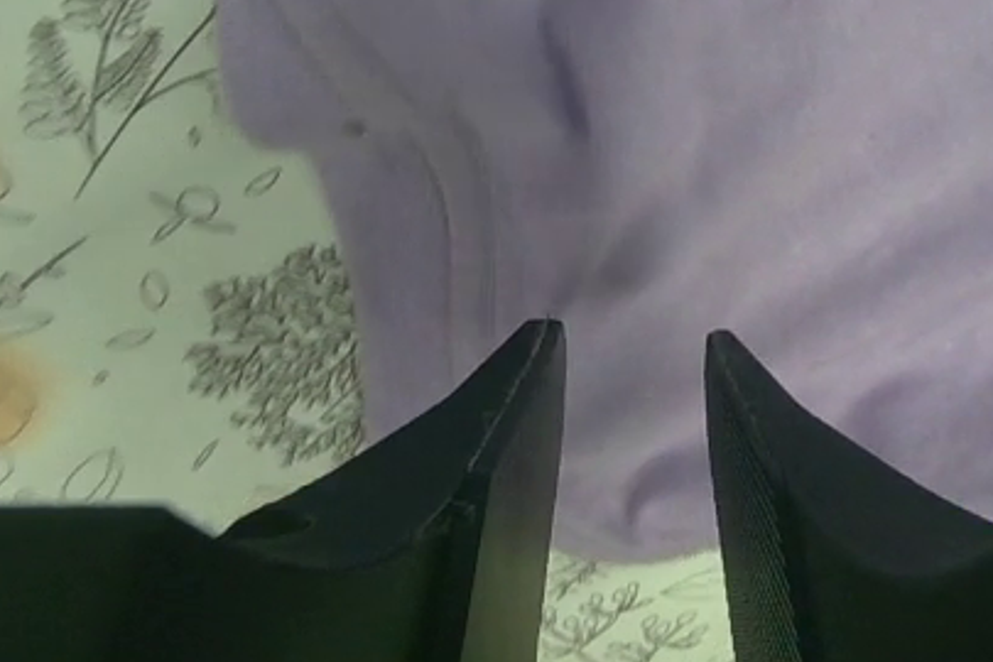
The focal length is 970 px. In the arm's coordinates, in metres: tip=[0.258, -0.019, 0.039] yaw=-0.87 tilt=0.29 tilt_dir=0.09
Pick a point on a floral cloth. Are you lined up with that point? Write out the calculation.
Floral cloth: at (111, 319)
Spot straight below the gripper: (607, 261)
Error right in the image ≈ -0.083 m
Error up in the image ≈ -0.004 m
Image right, in the arm's axes = (cos(yaw), sin(yaw)) = (cos(-0.87), sin(-0.87)) = (0.645, -0.764)
Image up, in the arm's axes = (-sin(yaw), cos(yaw)) = (0.764, 0.645)
Move = error right * image right + error up * image up = -0.083 * (0.645, -0.764) + (-0.004) * (0.764, 0.645) = (-0.057, 0.061) m
Target = tip + move = (0.258, -0.019) + (-0.057, 0.061) = (0.201, 0.042) m
Distance to move = sqrt((-0.057)^2 + 0.061^2) = 0.083 m
Lined up (within 0.02 m)? 0.083 >= 0.02, so no
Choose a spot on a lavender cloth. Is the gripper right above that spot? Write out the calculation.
Lavender cloth: at (925, 11)
Spot straight below the gripper: (607, 261)
Error right in the image ≈ 0.050 m
Error up in the image ≈ 0.043 m
Image right, in the arm's axes = (cos(yaw), sin(yaw)) = (cos(-0.87), sin(-0.87)) = (0.645, -0.764)
Image up, in the arm's axes = (-sin(yaw), cos(yaw)) = (0.764, 0.645)
Move = error right * image right + error up * image up = 0.050 * (0.645, -0.764) + 0.043 * (0.764, 0.645) = (0.065, -0.010) m
Target = tip + move = (0.258, -0.019) + (0.065, -0.010) = (0.323, -0.029) m
Distance to move = sqrt(0.065^2 + (-0.010)^2) = 0.066 m
Lined up (within 0.02 m)? 0.066 >= 0.02, so no
